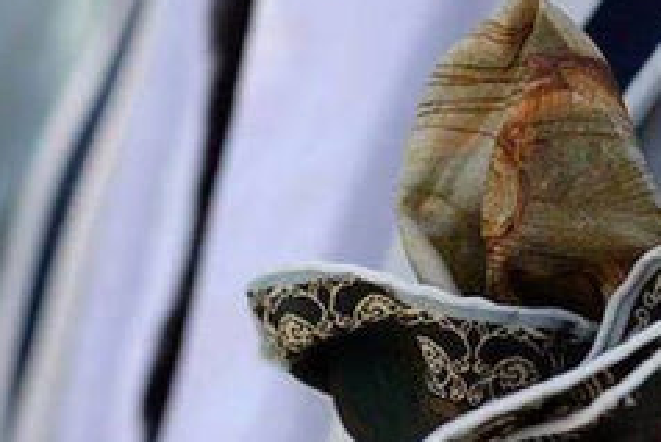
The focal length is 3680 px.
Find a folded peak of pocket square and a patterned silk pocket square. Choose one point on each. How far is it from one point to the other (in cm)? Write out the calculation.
Folded peak of pocket square: pixel (529, 168), depth: about 72.5 cm
Patterned silk pocket square: pixel (509, 357), depth: about 72.7 cm
Difference in the image plane: about 3.8 cm
Depth difference = 72.7 - 72.5 = 0.2 cm
Straight-line distance = sqrt(difference in the image plane^2 + depth difference^2) = sqrt(3.8^2 + 0.2^2) = 3.8 cm
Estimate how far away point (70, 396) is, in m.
0.97
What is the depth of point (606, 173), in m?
0.73
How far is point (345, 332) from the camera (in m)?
0.73
